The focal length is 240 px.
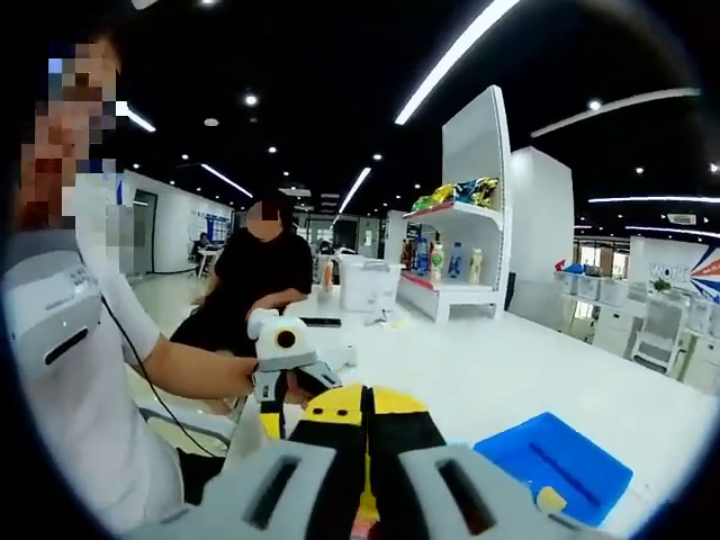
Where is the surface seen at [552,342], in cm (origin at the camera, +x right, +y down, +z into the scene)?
(72.4, 29.0, 71.5)

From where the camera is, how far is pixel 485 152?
3.615ft

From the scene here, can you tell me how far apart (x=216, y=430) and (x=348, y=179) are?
5.399 meters

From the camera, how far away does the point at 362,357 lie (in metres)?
0.645

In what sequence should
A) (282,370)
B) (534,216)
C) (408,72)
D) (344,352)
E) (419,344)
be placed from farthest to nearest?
(534,216) → (408,72) → (419,344) → (344,352) → (282,370)

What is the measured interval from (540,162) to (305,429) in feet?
11.012

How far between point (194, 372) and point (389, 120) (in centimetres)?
337.9

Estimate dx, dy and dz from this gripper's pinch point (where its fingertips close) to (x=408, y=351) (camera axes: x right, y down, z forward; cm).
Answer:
(10.3, 19.7, 57.3)

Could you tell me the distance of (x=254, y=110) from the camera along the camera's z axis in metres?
2.410

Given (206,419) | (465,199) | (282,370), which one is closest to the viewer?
(282,370)

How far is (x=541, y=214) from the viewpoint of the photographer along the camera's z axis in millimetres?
2262

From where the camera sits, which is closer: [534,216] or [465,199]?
[465,199]

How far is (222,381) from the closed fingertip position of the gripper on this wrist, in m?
0.333

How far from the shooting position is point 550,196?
2.278 metres

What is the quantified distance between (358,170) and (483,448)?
5081 mm

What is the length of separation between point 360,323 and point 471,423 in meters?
0.640

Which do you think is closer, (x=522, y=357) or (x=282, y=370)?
(x=282, y=370)

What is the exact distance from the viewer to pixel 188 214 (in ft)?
15.567

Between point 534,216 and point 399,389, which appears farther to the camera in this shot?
point 534,216

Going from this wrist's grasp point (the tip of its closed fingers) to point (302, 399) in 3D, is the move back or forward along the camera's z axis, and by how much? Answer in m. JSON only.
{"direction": "forward", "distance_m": 0.174}

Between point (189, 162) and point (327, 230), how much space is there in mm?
3631

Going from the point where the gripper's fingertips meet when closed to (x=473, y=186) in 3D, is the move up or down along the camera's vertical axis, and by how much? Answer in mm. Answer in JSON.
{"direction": "up", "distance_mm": 466}

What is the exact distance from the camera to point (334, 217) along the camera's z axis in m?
5.307

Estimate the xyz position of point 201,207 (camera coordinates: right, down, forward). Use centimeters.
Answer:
(-470.6, -173.8, 516.3)

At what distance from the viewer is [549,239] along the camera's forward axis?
7.607 feet

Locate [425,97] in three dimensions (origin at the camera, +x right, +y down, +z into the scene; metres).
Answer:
(0.508, -1.637, 1.766)

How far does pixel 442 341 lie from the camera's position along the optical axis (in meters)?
0.793
